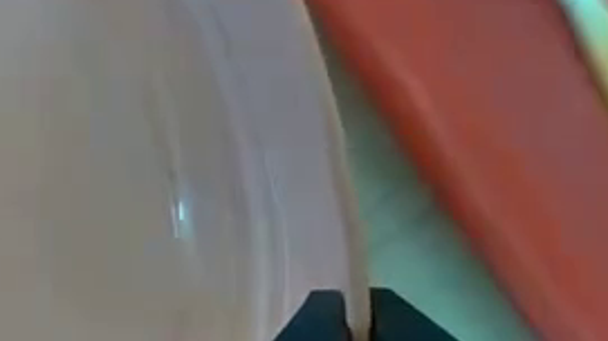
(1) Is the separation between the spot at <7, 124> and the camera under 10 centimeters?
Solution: No
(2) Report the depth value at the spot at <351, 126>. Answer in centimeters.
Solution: 18.4 centimeters
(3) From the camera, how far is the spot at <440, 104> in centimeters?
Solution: 16.7 centimeters
